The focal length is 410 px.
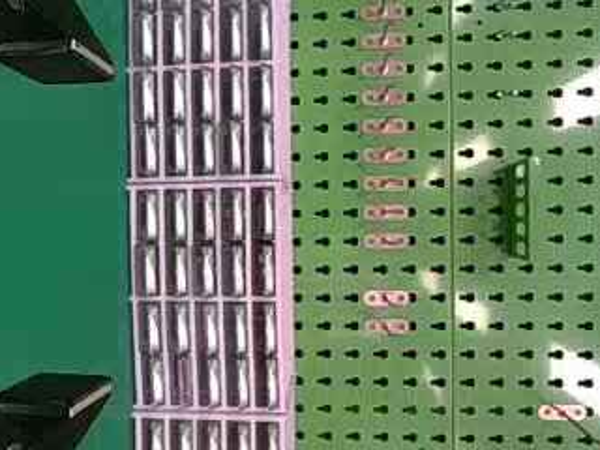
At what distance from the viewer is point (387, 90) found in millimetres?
702

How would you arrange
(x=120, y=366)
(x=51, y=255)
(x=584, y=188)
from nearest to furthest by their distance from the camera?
1. (x=51, y=255)
2. (x=120, y=366)
3. (x=584, y=188)

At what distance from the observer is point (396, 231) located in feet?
2.304

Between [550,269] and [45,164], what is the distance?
759mm

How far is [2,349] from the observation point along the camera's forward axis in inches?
14.34

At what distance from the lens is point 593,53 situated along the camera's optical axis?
2.189ft

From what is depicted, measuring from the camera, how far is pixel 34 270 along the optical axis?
40.6 centimetres

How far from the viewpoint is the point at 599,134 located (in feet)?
2.191

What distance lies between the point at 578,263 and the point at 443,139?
31.1 centimetres

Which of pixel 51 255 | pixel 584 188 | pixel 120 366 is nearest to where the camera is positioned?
pixel 51 255

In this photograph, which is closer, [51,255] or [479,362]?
[51,255]

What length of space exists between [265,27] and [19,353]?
48.4cm

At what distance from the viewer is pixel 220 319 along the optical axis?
575 millimetres

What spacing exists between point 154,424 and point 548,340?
65.0 centimetres

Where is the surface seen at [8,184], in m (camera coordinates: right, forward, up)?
(-0.269, 0.375, 0.037)

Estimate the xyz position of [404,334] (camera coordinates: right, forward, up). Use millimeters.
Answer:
(182, 702, -192)

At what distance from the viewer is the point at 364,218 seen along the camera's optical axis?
70.7cm

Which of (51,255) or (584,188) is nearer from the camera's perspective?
(51,255)

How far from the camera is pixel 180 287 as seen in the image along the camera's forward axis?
581 mm

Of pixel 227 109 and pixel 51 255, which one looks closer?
pixel 51 255

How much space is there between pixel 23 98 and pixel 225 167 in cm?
24.9

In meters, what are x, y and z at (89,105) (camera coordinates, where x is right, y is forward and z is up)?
(-0.260, 0.503, 0.147)

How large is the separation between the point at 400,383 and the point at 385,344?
74 millimetres
